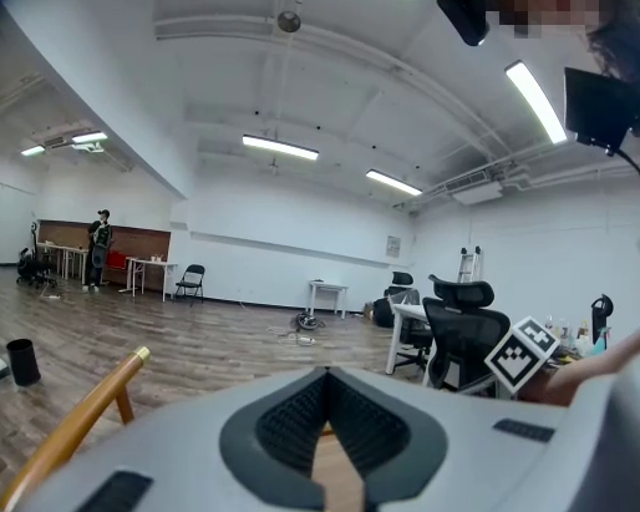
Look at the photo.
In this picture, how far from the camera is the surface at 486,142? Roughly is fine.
224 centimetres.
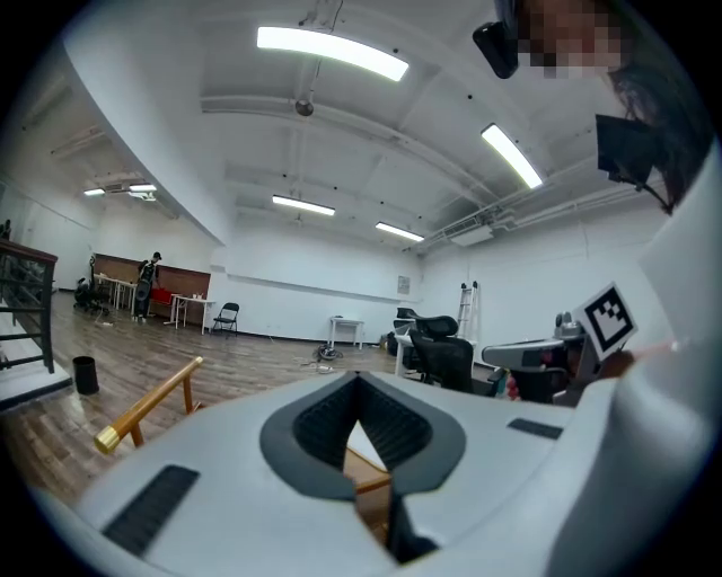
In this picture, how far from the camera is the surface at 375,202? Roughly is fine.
352 centimetres.
